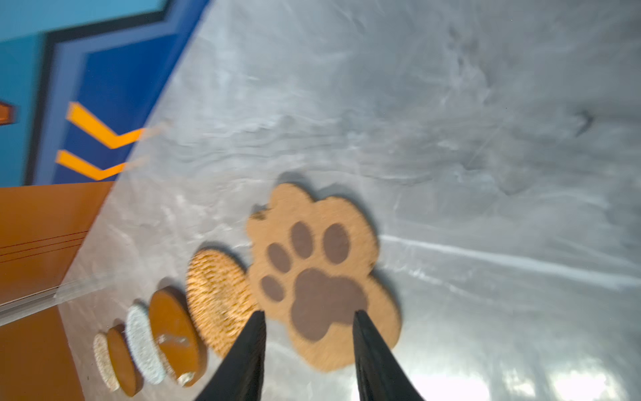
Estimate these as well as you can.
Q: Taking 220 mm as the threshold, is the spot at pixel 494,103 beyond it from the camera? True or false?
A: False.
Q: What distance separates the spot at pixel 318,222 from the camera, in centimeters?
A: Approx. 14.8 cm.
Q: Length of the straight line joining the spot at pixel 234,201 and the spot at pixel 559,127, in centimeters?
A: Approx. 20.3 cm.
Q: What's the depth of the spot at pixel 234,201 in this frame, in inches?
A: Approx. 7.8 in.
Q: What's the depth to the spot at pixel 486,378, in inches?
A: Approx. 4.5 in.
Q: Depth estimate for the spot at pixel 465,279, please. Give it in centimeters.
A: Approx. 11.4 cm.
